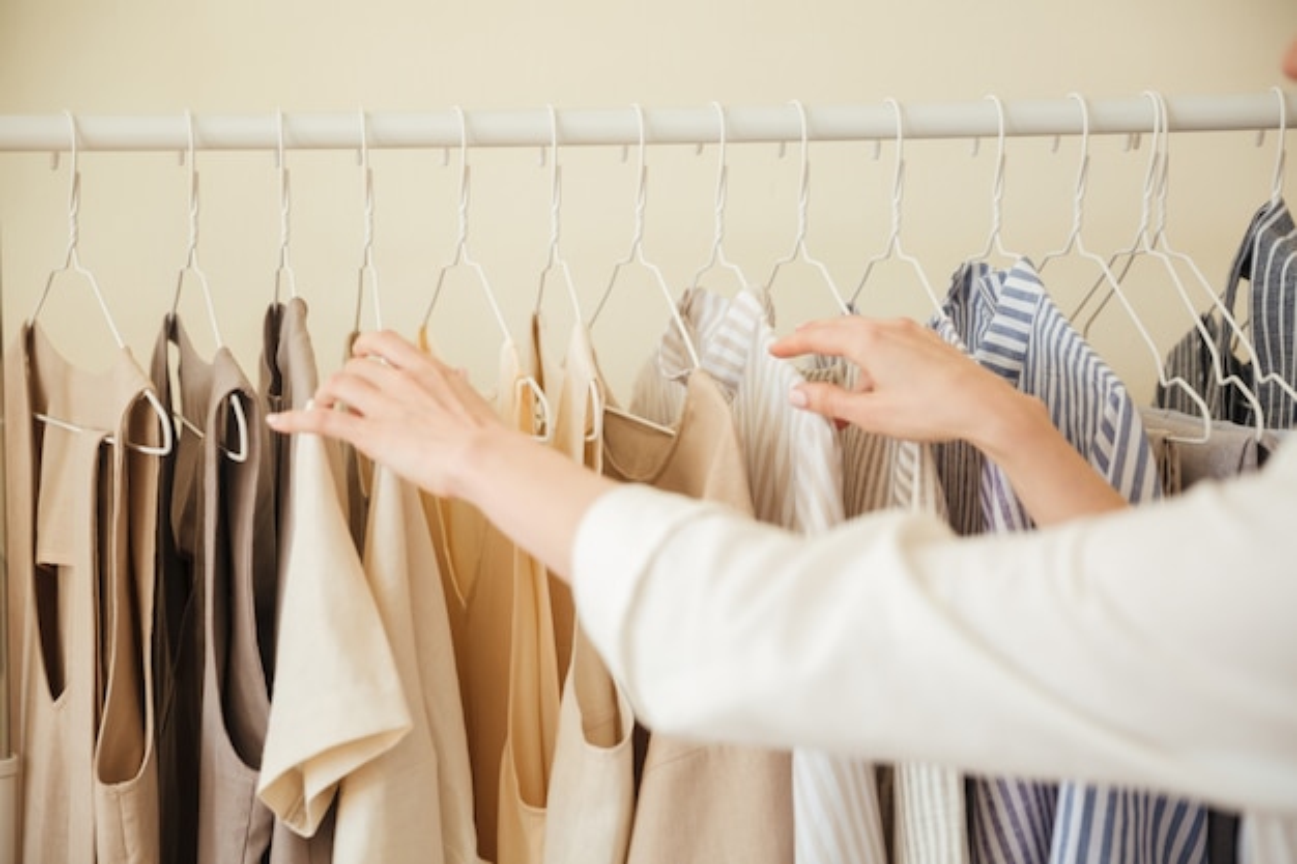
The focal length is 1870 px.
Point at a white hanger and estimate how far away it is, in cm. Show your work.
Location: (208, 303)
Edges: (187, 112), (233, 461)
Apparent size = sqrt((233 - 187)**2 + (461 - 112)**2) = 352 px
True size ~ 25.0 cm
Depth = focal length * true size / apparent size = 1870 * 25.0 / 352 = 132.8 cm
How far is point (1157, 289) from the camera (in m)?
1.887
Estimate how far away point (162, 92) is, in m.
1.788
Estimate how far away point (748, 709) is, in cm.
92.0
